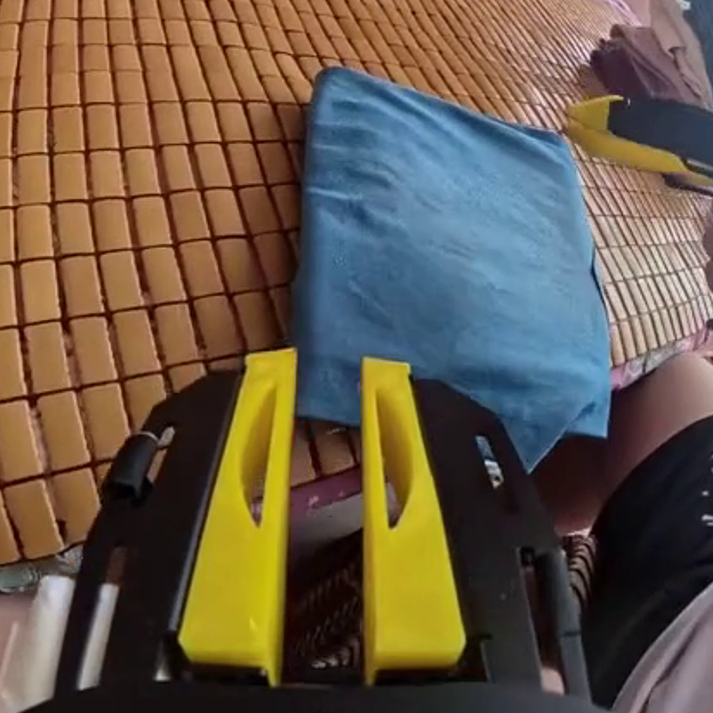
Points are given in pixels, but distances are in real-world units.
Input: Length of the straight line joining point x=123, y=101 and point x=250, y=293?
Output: 19.4 centimetres.
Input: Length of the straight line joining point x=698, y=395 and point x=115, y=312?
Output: 59.3 centimetres.
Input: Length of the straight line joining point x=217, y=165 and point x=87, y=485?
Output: 24.3 centimetres.
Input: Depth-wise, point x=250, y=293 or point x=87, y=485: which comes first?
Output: Point x=87, y=485.
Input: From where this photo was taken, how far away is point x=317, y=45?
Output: 45.5 centimetres.
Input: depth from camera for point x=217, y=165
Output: 34.3 centimetres.
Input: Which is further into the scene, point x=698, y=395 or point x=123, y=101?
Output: Point x=698, y=395.
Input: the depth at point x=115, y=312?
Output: 27.8 centimetres.
